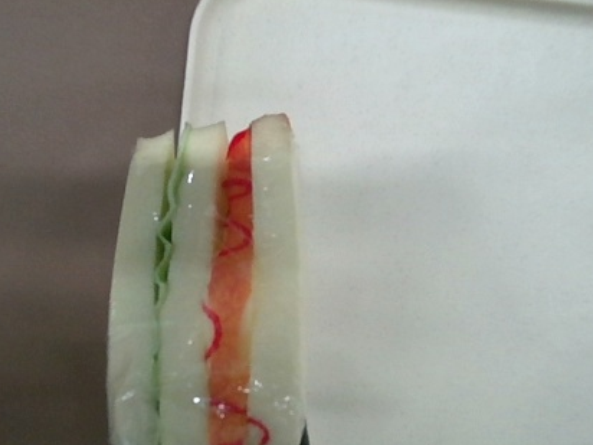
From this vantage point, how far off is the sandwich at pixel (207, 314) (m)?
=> I'd estimate 0.131 m.
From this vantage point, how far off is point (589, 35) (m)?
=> I'd estimate 0.232 m.
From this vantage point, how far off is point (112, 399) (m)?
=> I'd estimate 0.127 m.
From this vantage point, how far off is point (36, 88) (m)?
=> I'd estimate 0.256 m.
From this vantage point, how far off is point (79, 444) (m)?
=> I'd estimate 0.286 m.
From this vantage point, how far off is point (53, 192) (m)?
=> I'd estimate 0.264 m.
